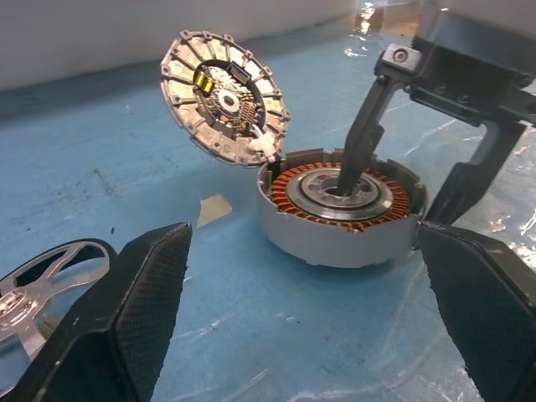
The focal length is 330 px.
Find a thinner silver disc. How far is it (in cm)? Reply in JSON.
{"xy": [311, 188], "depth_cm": 19.1}
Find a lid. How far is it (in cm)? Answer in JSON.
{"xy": [220, 92], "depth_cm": 21.5}
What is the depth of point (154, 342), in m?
0.074
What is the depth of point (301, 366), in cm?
13.9
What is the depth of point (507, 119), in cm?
13.9
